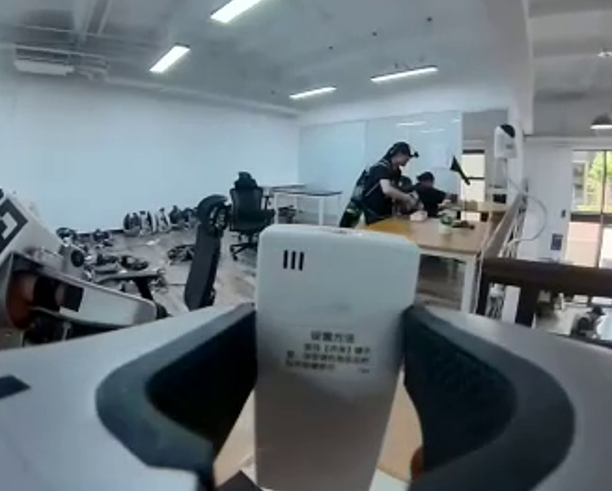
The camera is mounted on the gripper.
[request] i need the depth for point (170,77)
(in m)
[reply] 4.581 m
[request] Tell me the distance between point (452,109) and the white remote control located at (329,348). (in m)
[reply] 5.642 m
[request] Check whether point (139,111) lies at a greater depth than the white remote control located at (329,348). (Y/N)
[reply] Y
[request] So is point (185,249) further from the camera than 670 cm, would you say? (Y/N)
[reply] N
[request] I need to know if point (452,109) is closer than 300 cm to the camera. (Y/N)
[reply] N
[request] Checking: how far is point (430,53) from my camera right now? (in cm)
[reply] 420.2 cm
